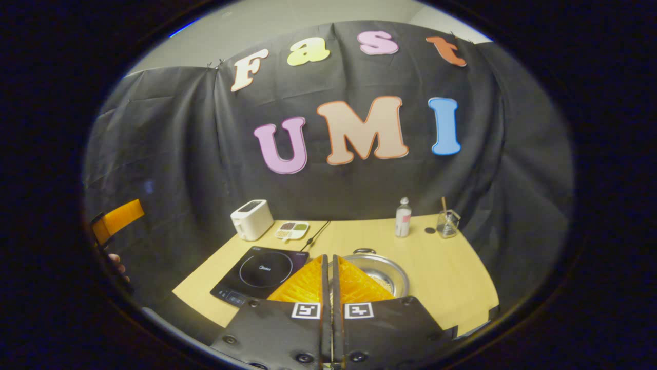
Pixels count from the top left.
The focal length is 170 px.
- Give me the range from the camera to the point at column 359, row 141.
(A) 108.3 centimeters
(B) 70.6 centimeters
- (B) 70.6 centimeters
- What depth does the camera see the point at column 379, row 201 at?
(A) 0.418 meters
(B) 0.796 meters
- (B) 0.796 meters
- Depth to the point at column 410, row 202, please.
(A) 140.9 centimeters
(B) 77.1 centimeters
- (B) 77.1 centimeters
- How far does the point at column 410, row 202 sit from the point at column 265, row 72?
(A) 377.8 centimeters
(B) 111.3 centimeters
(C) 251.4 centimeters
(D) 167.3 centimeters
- (B) 111.3 centimeters
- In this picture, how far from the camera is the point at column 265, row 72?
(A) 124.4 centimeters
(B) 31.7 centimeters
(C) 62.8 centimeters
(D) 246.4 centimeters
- (C) 62.8 centimeters
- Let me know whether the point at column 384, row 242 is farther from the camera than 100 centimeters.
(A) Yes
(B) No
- (B) No
